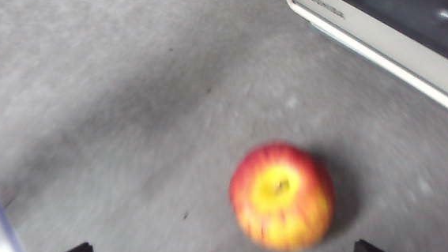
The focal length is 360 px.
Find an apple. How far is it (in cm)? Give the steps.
Pixel: (282, 197)
Edge pixels: (234, 173), (330, 224)
Size in pixels = sqrt((330 - 234)^2 + (224 - 173)^2) = 109 px
Real size: about 7.2 cm
Depth = focal length * real size / size in pixels = 360 * 7.2 / 109 = 23.8 cm
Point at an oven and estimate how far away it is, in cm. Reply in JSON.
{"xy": [390, 27], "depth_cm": 23.5}
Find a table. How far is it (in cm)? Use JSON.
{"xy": [123, 113], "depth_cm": 37.8}
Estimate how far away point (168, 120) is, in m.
0.355
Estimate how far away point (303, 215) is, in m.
0.222
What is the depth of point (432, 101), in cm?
27.7
